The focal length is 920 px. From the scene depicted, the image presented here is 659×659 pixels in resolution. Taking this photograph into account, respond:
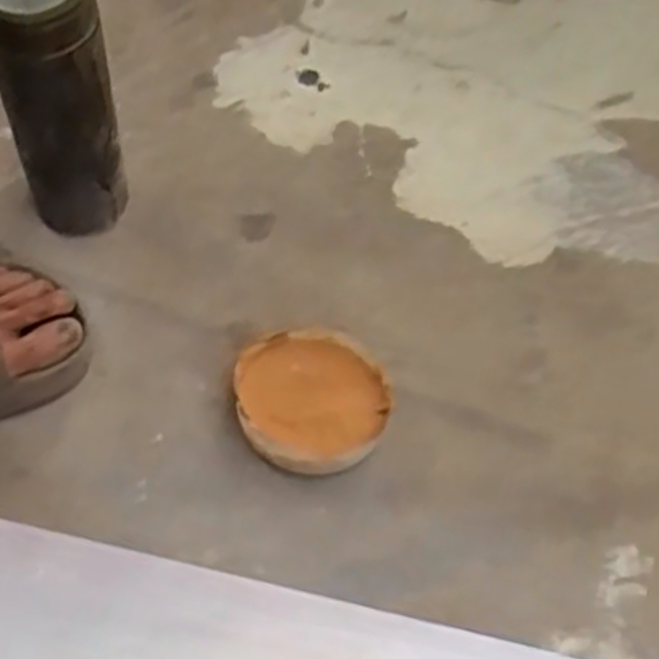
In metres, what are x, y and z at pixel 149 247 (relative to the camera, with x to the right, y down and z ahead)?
(-0.132, -0.060, 0.664)

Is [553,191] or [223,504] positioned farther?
[553,191]

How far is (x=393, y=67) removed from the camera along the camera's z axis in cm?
75.9

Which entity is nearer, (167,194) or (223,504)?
(223,504)

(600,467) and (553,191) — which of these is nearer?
(600,467)

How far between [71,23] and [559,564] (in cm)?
42.9

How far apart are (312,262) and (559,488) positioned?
0.730ft

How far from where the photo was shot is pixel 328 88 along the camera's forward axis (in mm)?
743

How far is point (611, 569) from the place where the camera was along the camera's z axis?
1.900ft

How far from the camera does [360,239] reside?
677 millimetres

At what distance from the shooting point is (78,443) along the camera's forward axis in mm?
587

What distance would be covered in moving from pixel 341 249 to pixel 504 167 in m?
0.149

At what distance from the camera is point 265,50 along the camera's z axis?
761 millimetres

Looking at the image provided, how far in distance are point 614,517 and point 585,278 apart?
0.170m

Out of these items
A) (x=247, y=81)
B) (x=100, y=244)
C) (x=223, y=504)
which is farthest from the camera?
(x=247, y=81)

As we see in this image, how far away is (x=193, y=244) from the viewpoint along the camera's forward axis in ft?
2.175

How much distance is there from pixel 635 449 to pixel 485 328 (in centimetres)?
12.1

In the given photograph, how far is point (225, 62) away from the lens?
75.3cm

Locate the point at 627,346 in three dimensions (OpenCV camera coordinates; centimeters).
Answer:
(20.0, 1.0, 64.5)

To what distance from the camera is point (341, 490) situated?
0.589 metres

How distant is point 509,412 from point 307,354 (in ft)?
0.450

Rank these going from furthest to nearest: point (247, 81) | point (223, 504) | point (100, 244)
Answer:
point (247, 81) → point (100, 244) → point (223, 504)

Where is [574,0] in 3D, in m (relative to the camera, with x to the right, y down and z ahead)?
(0.207, -0.281, 0.792)
